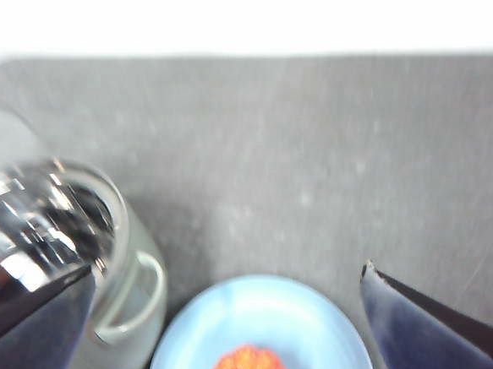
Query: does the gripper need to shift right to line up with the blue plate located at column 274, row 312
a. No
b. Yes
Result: b
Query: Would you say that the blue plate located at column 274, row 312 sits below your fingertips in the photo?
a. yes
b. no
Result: a
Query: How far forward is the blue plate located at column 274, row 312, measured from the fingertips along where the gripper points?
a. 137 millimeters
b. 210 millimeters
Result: b
